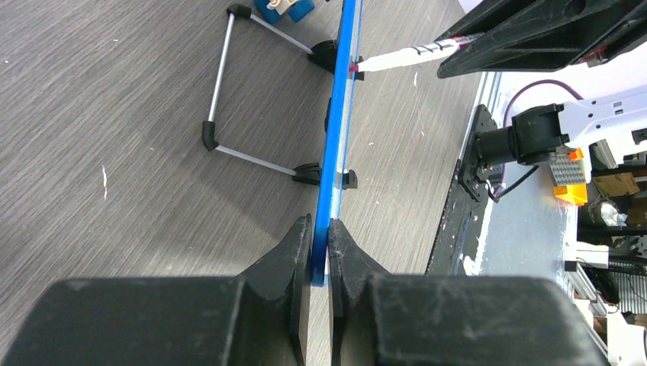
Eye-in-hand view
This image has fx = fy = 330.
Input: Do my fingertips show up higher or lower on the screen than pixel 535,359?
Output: In the image, the fingertips appear higher than pixel 535,359.
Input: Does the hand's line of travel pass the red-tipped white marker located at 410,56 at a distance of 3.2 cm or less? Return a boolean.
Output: False
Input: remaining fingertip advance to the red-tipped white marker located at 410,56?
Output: Something like 10.6 cm.
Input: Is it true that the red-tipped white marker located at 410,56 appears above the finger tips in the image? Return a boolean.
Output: True.
